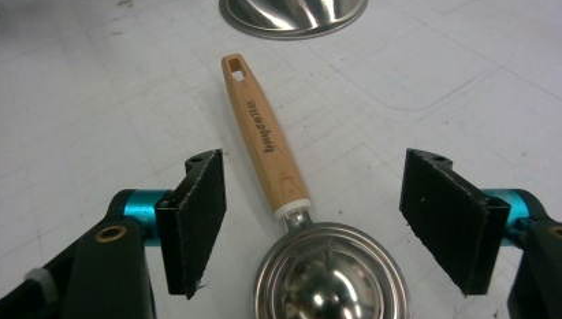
Query: How far is the surface at <330, 189> from where the picture was taken?
Result: 17.3 centimetres
Query: The wooden handle located at <264, 138> vs the surface at <561, 110>, which is nearer the lens?
Result: The wooden handle located at <264, 138>
Query: What's the as-the-crow-flies distance from the wooden handle located at <264, 138> to the surface at <330, 189>?
Result: 4.8 centimetres
Query: Please tell me the depth of the surface at <412, 212> as seen from the camera.
Result: 9.6 centimetres
Query: what's the real distance the surface at <360, 138> to the surface at <561, 110>
Result: 13.6 centimetres
Query: Tell me the distance from the viewpoint to the surface at <175, 154>.
Result: 19.4 centimetres
Query: From this vantage point, how far off is the surface at <360, 138>?
Result: 19.1 centimetres
